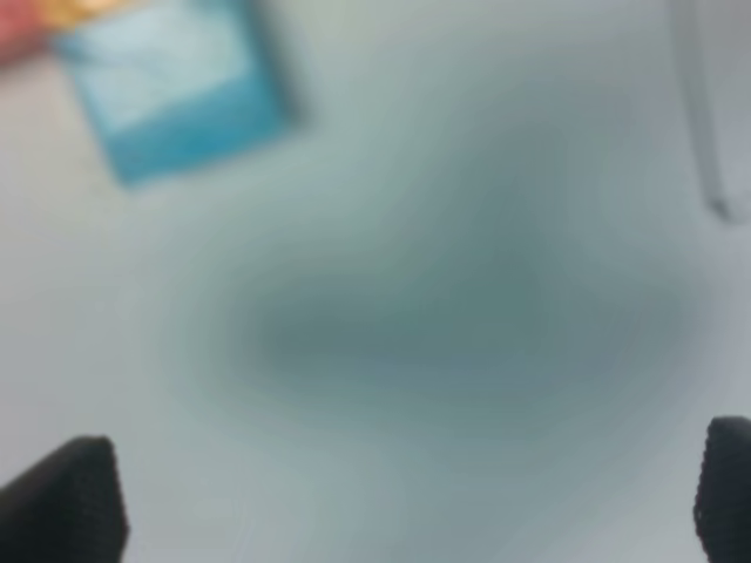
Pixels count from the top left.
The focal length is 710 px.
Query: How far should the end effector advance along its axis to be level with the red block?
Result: Around 0.077 m forward.
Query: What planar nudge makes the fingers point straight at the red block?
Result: 0.081 m left and 0.063 m up in the gripper's frame.
